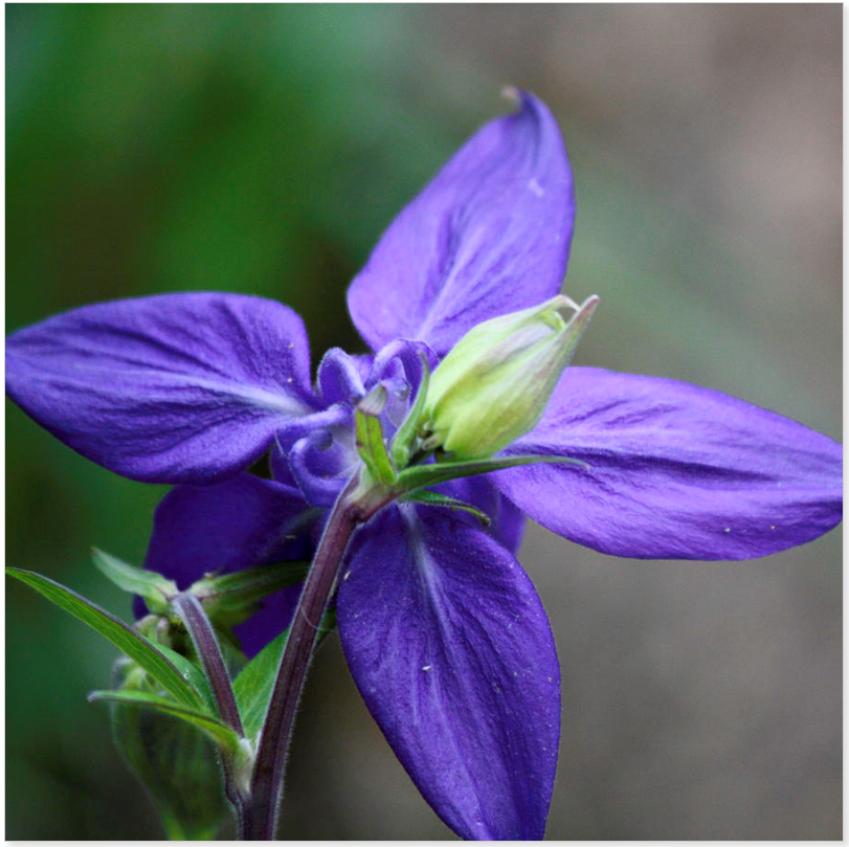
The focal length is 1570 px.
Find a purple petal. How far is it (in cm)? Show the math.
Position in the image: (673, 471)
Endpoints: (510, 449), (840, 490)
Apparent size = sqrt((840 - 510)**2 + (490 - 449)**2) = 333 px
Real size ~ 2.6 cm
Depth = focal length * real size / apparent size = 1570 * 2.6 / 333 = 12.3 cm
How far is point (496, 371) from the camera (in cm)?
11.4
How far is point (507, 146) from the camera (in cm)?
14.9
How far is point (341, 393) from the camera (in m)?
0.13
